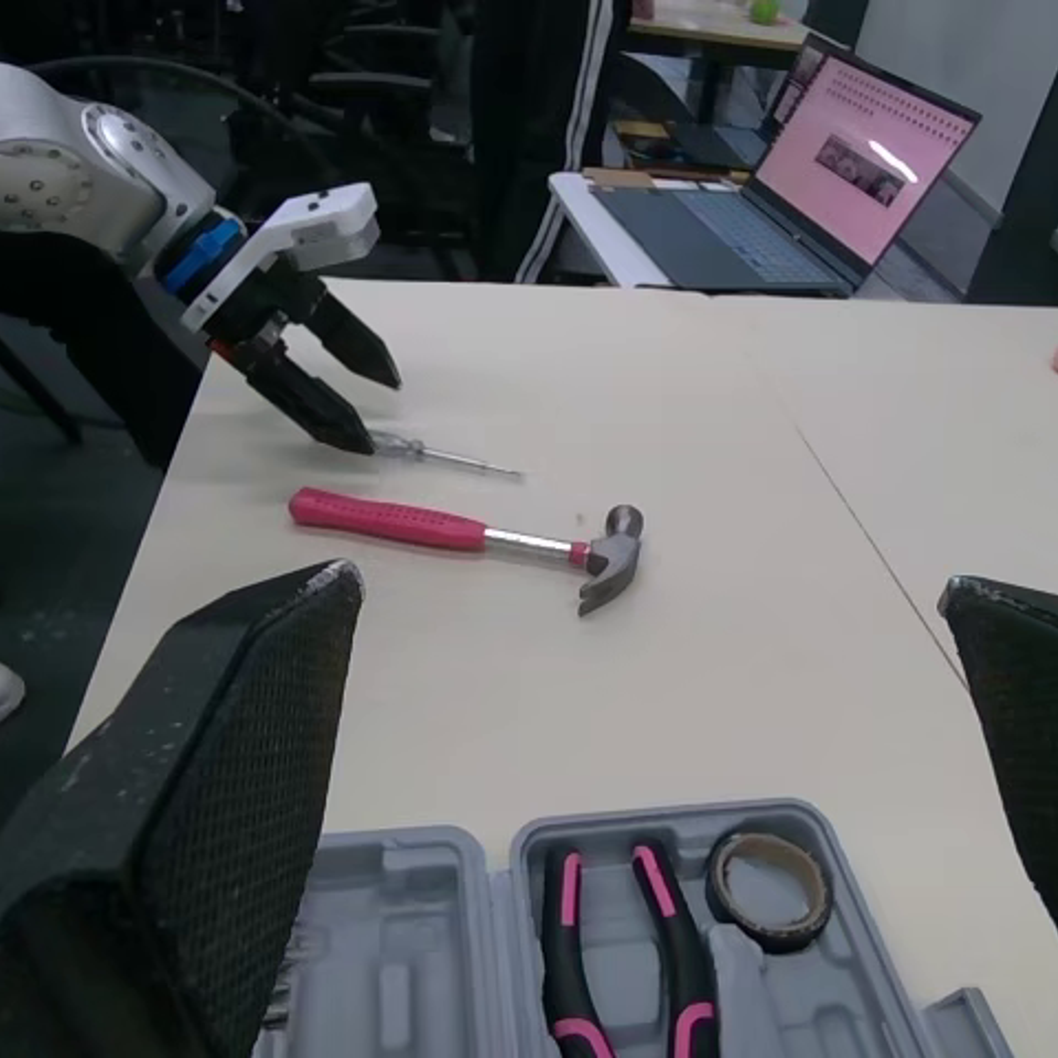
After flipping this image so left swaps with right, is the tape roll on the left or right?
(a) left (b) right
(a)
Cropping away the half of the image with the tape roll, which half would be kept, right or left?
(a) left (b) right
(a)
